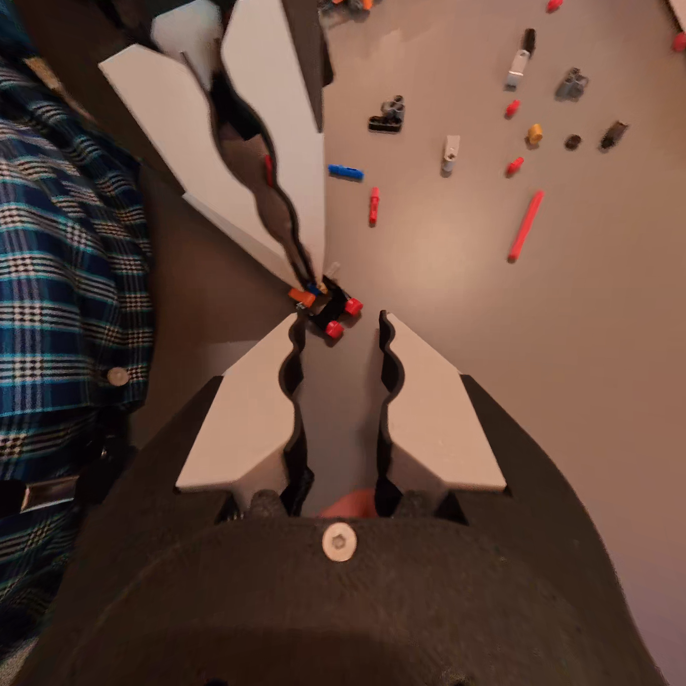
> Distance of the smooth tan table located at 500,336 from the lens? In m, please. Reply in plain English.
Looking through the camera, the smooth tan table located at 500,336 is about 0.153 m away.
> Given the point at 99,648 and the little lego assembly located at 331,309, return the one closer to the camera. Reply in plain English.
In this photo, of the point at 99,648 and the little lego assembly located at 331,309, the one closer to the camera is the point at 99,648.
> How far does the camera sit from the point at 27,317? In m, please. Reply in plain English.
The z-distance from the camera to the point at 27,317 is 0.105 m.
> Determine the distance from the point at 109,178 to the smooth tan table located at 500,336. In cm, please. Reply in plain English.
Measured in 3D, the distance from the point at 109,178 to the smooth tan table located at 500,336 is 24.3 cm.
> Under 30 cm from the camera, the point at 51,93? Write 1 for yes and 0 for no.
1
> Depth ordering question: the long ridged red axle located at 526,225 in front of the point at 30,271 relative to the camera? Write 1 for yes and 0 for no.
0
